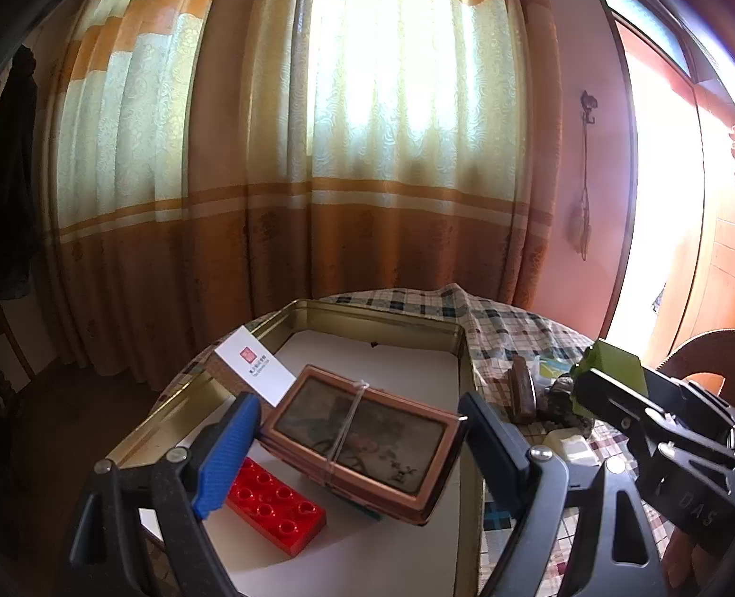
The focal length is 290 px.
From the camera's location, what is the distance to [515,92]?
0.517 meters

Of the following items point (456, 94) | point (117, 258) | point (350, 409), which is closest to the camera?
point (350, 409)

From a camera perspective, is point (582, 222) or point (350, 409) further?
point (582, 222)

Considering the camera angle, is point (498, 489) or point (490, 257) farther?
point (490, 257)

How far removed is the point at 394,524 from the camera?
13.3 centimetres

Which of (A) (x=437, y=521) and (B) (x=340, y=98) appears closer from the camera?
(A) (x=437, y=521)

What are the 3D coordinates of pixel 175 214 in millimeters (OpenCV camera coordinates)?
(-536, -246, 664)

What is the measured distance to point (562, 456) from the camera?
0.162 meters

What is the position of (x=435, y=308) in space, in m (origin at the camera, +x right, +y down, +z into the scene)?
(0.106, 0.015, 0.443)

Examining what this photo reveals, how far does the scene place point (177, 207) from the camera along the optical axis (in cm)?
65.7

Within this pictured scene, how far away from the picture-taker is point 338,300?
44.8 cm

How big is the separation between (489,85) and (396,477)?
2.814 feet

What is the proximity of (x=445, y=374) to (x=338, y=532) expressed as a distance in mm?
190

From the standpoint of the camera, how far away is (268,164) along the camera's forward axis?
0.650m

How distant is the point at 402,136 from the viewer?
2.034ft

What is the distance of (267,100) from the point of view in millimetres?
585

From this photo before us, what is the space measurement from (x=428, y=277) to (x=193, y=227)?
59.5cm

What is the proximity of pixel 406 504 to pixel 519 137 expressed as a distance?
0.758m

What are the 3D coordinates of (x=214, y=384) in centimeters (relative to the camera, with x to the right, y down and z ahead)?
(-12.0, 6.6, 19.8)

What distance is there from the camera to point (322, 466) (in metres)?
0.086

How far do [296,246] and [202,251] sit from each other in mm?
240

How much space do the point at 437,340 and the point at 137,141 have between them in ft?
3.326

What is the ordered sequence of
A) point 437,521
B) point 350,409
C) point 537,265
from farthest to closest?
point 537,265 > point 437,521 > point 350,409
